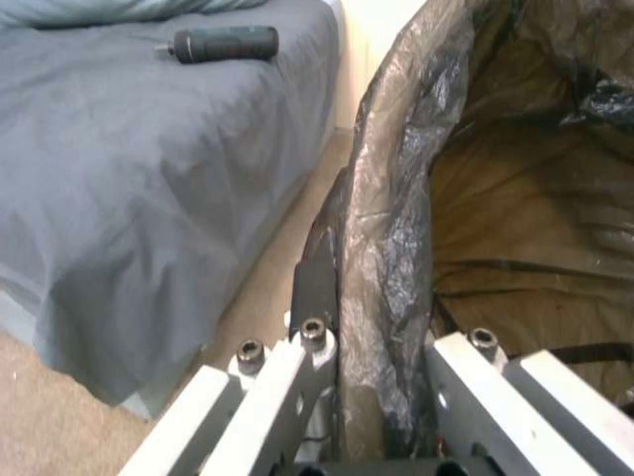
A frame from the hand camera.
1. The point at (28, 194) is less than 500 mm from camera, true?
Yes
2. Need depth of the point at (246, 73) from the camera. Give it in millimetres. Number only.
504
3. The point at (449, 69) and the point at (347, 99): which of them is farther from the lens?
point at (347, 99)
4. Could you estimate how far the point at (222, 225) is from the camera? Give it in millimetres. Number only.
440
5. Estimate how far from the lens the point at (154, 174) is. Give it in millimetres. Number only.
345
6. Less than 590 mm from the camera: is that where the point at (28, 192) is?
Yes
